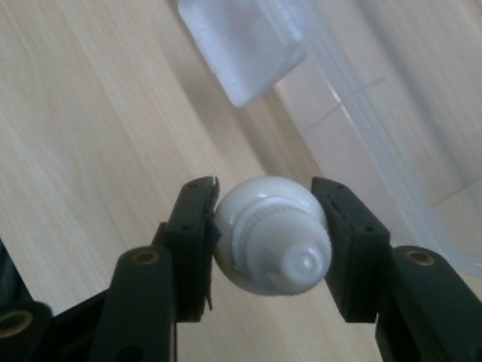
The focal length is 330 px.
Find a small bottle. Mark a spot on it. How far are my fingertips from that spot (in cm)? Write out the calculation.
Where the fingertips would meet: pixel (257, 200), depth ≈ 11.2 cm
Small bottle: pixel (273, 252), depth ≈ 7.2 cm
Forward = object depth - fingertip depth = 7.2 - 11.2 = -4.0 cm
Right of the fingertips ≈ 0.0 cm
Down from the fingertips ≈ 0.9 cm
Total distance = √(forward² + right² + down²) = √((-4.0)² + 0.0² + 0.9²) = 4.1 cm
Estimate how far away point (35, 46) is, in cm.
22.8
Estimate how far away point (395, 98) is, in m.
0.237
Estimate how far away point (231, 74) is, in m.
0.178
